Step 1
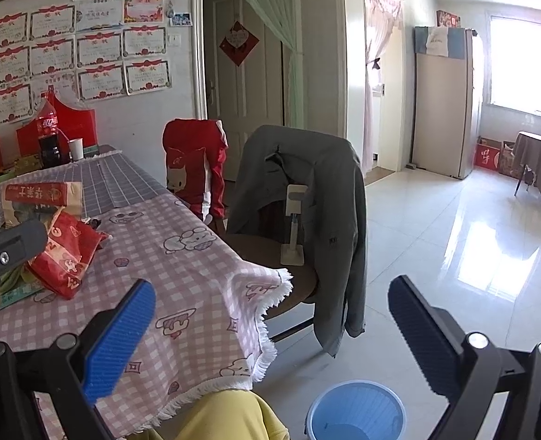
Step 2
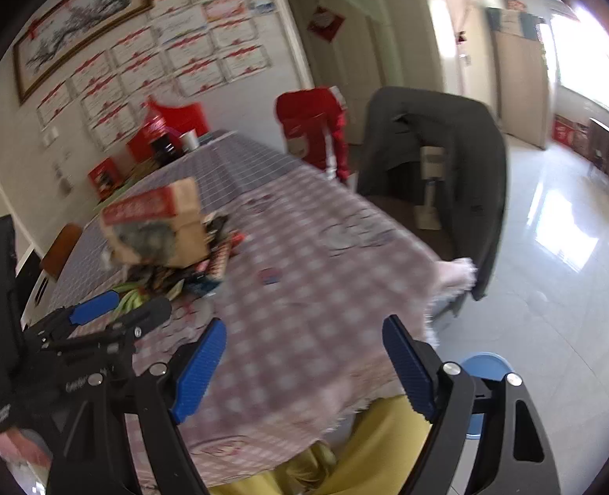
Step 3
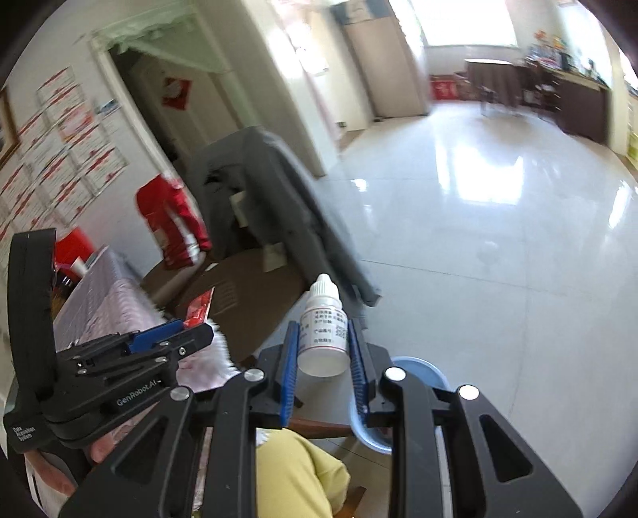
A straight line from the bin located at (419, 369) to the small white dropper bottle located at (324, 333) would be 0.54 m long.
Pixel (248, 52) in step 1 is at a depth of 2.20 m.
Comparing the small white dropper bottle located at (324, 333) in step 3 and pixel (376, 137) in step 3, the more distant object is pixel (376, 137) in step 3.
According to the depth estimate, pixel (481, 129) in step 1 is 3.16 m from the camera.
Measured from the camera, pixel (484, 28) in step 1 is 2.57 m away.
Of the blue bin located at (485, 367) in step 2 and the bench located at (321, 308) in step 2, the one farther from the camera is the blue bin.
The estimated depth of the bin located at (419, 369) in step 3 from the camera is 0.53 m.
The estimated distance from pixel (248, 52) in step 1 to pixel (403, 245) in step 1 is 2.01 m.
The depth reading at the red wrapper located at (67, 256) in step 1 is 0.30 m.
